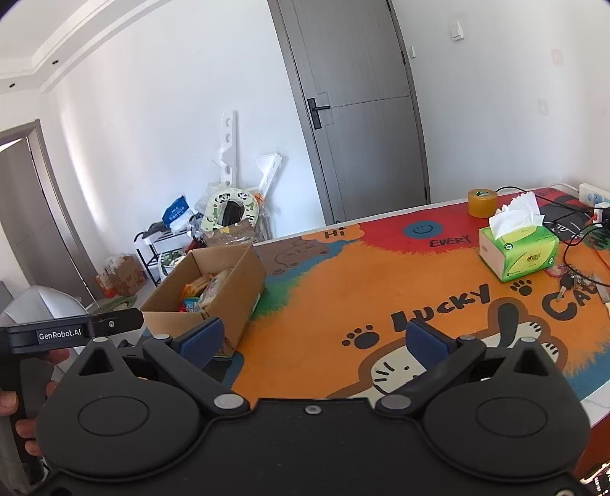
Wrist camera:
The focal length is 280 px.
The point at column 439, row 134 appears at a camera distance of 61.7 in.
Along the camera's viewing axis, the point at column 372, row 250 is 23.2 in out.
The depth of the point at column 259, row 244 minus the depth of the point at column 173, row 326 comes out to 14.9 in.
